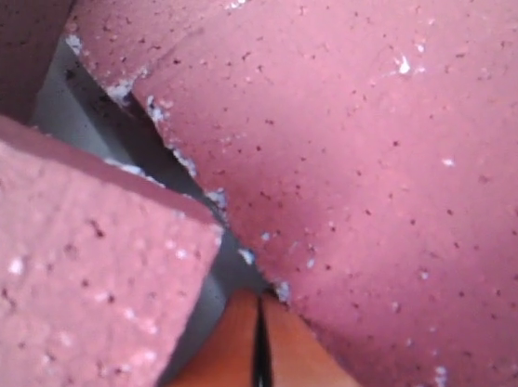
move to the brick at (123, 236) in tool frame (mm):
left: 21, up: 43, back: 39
